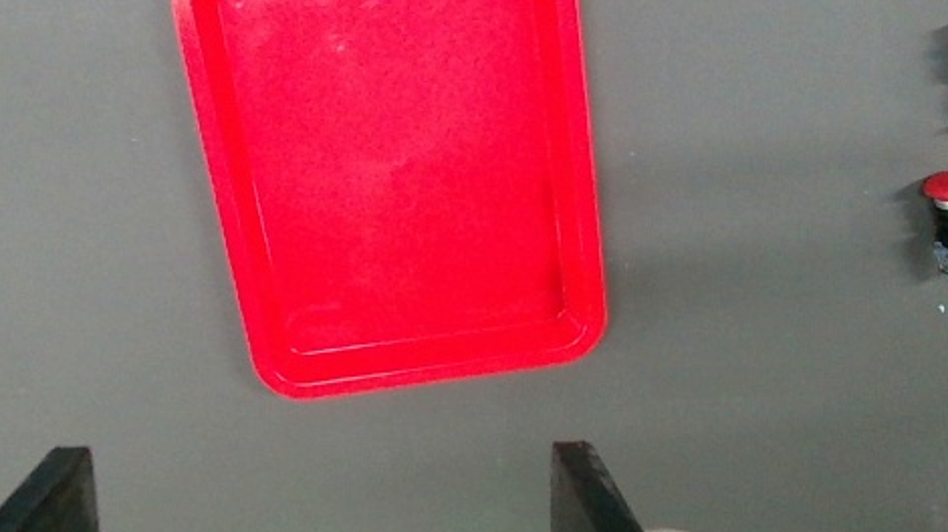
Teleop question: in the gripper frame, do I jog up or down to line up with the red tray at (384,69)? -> up
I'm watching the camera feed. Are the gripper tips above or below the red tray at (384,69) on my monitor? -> below
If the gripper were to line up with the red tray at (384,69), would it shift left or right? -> right
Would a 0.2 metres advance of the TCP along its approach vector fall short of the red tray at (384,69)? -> yep
